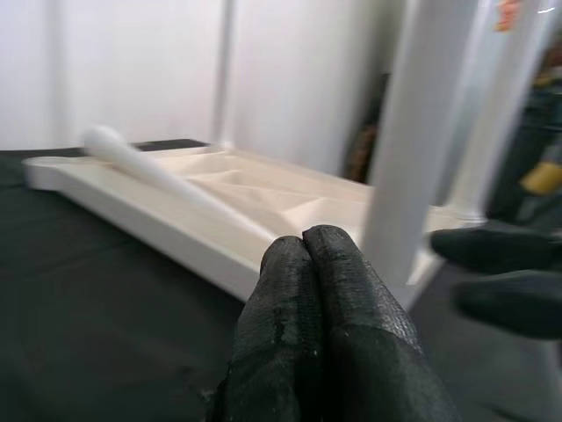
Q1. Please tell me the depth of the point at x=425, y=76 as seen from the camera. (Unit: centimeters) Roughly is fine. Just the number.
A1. 18

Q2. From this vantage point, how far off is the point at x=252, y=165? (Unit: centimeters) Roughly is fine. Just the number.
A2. 60

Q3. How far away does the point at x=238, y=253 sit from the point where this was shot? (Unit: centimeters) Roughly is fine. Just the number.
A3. 28

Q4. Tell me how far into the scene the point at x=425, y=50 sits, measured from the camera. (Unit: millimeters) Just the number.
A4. 182

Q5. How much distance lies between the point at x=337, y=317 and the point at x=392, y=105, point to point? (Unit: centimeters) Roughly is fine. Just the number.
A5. 17

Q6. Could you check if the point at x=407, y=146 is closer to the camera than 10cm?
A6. no

